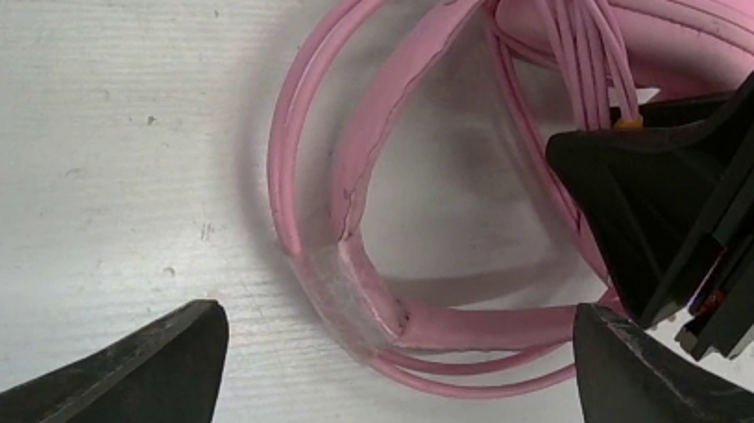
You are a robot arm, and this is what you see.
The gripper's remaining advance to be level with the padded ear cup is 13 centimeters.
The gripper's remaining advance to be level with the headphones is 13 centimeters.
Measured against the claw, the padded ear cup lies right.
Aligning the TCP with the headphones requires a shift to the right.
